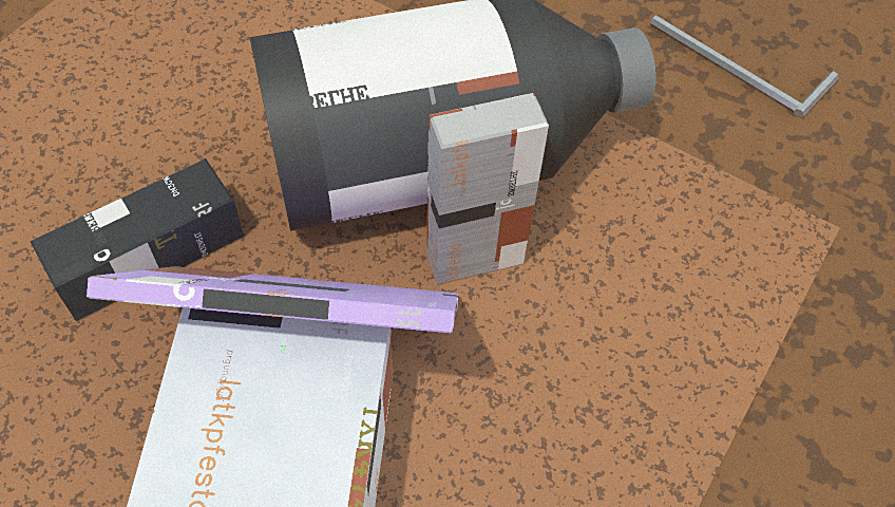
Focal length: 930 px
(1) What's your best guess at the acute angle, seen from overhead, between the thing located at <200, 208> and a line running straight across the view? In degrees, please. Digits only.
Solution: 34
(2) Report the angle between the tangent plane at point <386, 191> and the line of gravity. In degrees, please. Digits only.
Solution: 2
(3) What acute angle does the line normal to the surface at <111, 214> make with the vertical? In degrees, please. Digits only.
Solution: 0
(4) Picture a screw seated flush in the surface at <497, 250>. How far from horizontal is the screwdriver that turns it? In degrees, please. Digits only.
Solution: 0
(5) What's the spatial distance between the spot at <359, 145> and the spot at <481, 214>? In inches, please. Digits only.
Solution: 1.8
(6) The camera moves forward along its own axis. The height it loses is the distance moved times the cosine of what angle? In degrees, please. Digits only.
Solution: 32
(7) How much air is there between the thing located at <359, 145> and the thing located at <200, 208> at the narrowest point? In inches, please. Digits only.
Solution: 0.7
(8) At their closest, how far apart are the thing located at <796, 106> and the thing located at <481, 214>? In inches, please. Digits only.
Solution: 5.1
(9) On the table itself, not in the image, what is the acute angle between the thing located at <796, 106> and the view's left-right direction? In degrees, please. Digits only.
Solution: 42
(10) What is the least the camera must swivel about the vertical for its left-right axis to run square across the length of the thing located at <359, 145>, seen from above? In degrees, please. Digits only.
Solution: 73
